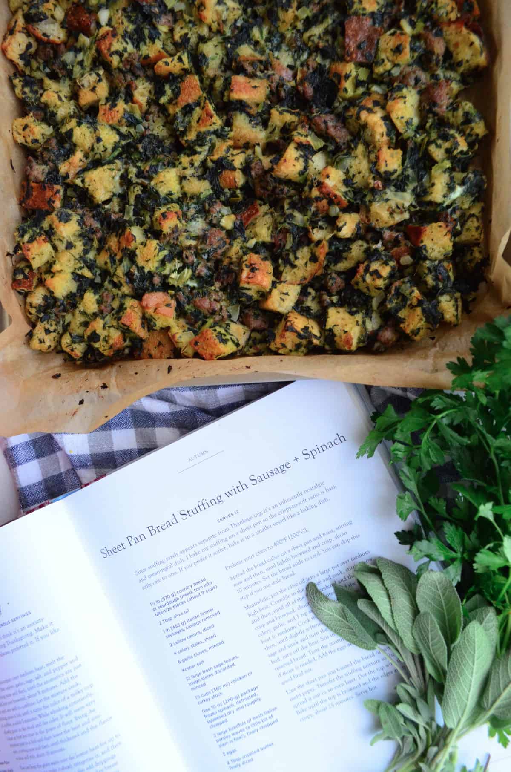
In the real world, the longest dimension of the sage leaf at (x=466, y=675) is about seven centimetres.
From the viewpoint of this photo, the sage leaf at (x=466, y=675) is forty-eight centimetres away.
